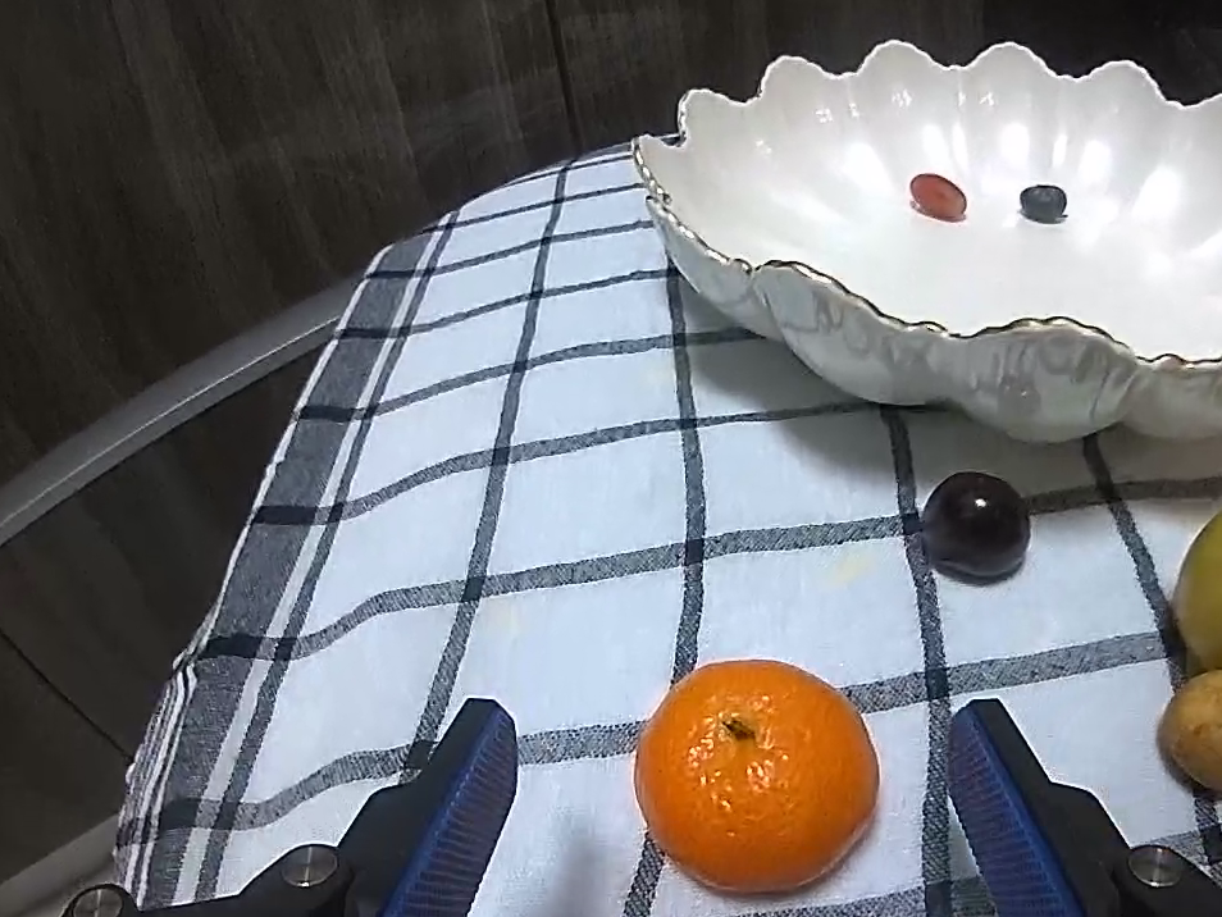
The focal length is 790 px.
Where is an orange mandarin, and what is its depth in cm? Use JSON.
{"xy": [757, 771], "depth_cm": 13.0}
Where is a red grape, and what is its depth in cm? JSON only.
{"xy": [940, 195], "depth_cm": 32.3}
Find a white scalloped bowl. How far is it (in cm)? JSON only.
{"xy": [1190, 392], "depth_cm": 16.9}
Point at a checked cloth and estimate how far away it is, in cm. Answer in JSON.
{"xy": [551, 535], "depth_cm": 22.0}
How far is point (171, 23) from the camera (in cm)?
30.8
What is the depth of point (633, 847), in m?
0.153
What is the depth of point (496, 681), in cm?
18.5
